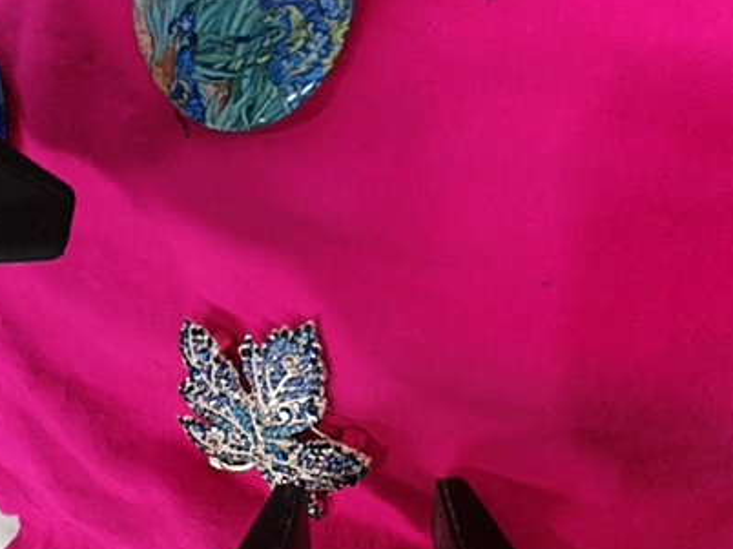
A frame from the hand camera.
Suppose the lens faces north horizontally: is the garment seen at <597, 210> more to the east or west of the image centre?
East
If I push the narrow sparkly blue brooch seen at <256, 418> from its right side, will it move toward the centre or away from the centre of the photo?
Away from the centre
